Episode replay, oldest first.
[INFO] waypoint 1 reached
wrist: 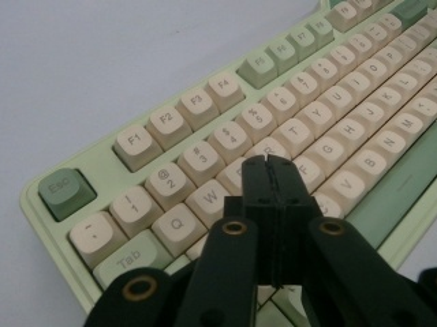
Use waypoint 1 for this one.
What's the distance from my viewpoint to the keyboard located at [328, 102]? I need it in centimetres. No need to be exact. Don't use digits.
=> seventeen centimetres
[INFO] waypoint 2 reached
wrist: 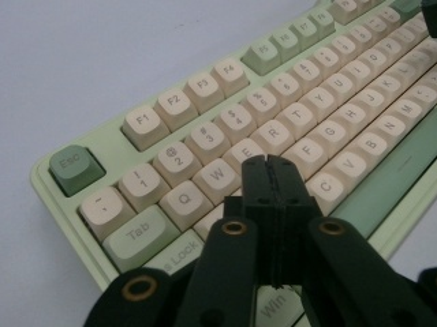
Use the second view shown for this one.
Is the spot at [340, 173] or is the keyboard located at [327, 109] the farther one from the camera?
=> the keyboard located at [327, 109]
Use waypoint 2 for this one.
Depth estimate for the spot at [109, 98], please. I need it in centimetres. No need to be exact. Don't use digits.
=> twenty-one centimetres
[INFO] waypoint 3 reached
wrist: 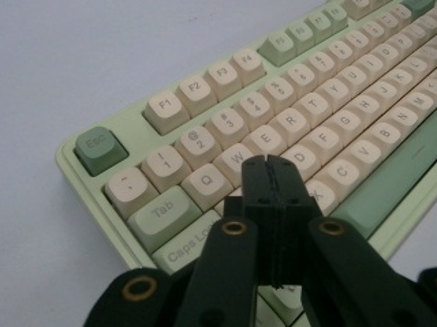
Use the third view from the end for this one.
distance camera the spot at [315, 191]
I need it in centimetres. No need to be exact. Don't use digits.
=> fourteen centimetres
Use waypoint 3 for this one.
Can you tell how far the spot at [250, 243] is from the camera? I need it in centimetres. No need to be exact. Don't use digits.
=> seven centimetres
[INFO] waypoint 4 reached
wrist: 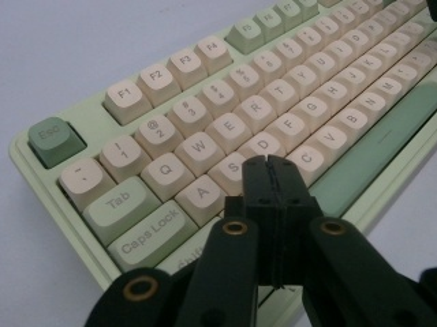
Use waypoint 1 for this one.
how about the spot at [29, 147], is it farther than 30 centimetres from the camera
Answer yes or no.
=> no
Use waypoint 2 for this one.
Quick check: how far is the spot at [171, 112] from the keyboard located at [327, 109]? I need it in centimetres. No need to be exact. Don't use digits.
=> nine centimetres
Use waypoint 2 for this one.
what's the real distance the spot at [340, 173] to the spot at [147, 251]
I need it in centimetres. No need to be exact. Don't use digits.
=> nine centimetres
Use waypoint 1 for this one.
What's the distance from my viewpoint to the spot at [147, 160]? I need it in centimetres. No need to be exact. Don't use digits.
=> fifteen centimetres
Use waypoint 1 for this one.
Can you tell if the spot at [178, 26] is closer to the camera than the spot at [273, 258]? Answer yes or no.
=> no
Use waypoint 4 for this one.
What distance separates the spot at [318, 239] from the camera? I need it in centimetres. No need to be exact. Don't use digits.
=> six centimetres
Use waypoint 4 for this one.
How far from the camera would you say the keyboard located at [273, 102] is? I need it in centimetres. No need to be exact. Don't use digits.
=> sixteen centimetres
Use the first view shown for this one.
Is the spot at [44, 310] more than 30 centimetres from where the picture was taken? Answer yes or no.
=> no
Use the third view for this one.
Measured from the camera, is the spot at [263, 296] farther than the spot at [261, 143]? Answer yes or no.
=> no
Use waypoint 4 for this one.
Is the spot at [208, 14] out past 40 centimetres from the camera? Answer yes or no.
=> no
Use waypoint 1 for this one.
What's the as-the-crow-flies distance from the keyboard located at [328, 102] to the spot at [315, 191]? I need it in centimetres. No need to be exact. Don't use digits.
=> six centimetres
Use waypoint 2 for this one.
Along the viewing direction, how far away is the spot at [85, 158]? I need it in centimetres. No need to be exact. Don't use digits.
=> fourteen centimetres
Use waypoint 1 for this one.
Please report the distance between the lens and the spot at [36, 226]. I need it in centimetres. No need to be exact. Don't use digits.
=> thirteen centimetres
